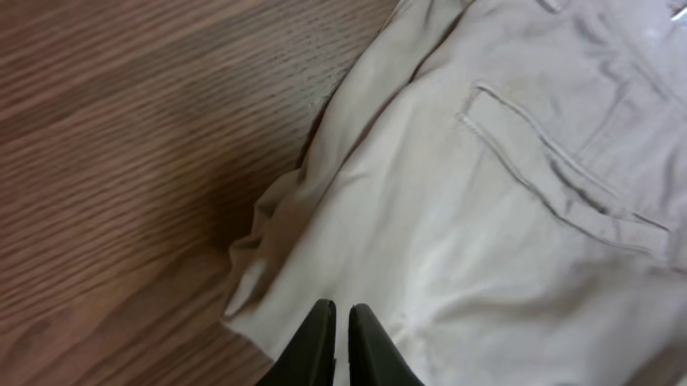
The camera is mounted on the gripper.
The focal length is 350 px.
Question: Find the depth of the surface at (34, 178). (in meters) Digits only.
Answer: 0.165

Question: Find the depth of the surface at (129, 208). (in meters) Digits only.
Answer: 0.174

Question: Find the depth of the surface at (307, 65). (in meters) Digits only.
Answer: 0.177

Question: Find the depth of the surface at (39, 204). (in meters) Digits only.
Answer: 0.167

